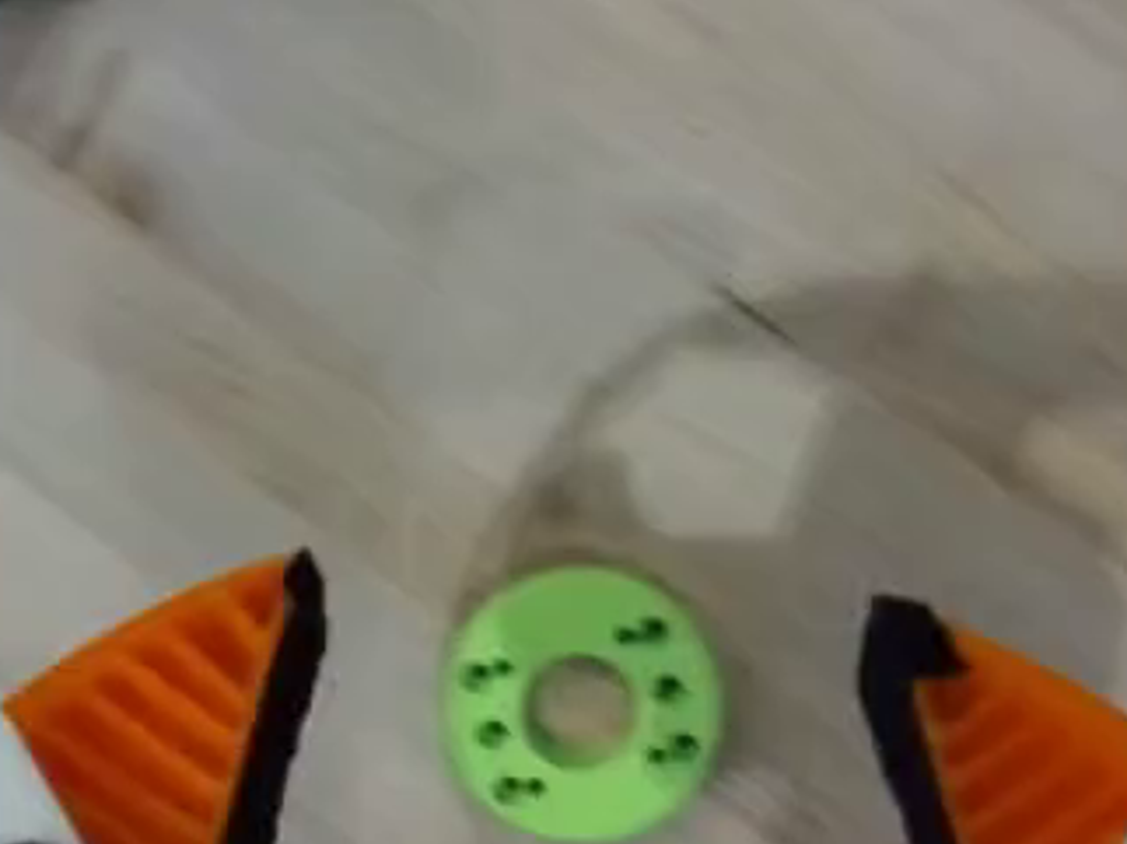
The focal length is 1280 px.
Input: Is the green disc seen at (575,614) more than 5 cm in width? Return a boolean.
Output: true
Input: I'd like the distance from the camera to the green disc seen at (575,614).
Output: 39.6 cm
